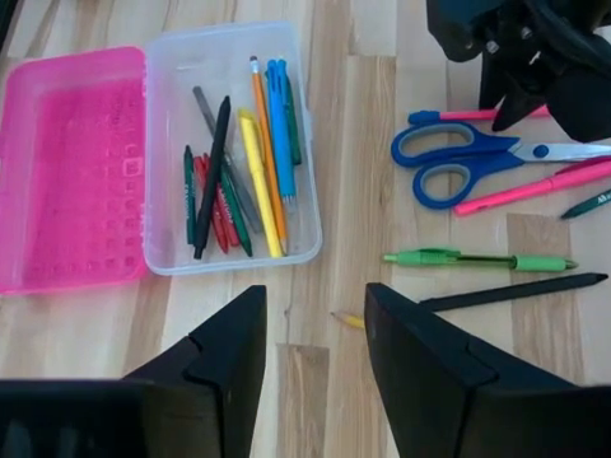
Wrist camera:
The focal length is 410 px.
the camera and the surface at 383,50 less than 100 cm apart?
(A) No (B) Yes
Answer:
(B)
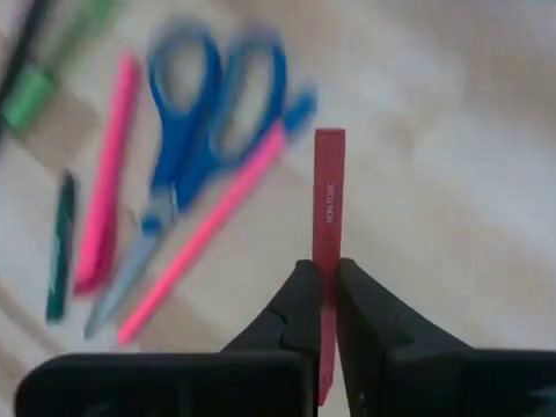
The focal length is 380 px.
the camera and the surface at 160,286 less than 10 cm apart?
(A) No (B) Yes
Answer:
(A)
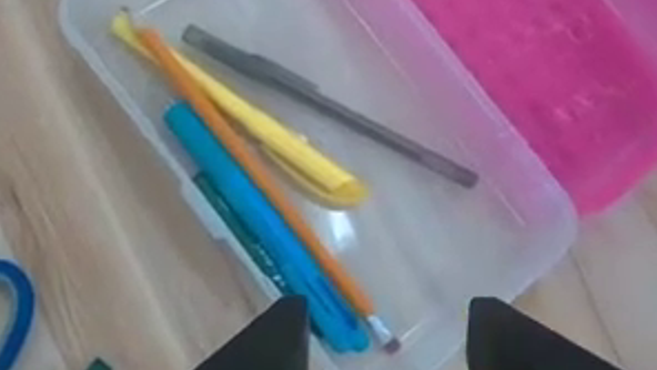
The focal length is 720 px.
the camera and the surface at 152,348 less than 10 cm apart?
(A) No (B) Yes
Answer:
(A)
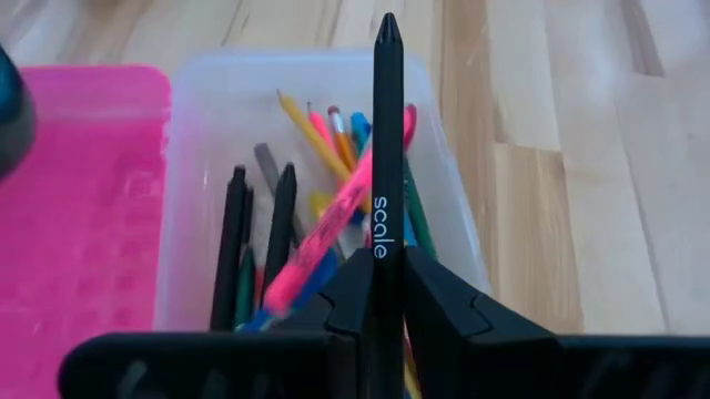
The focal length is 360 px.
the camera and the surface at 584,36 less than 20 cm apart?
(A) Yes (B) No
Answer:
(B)
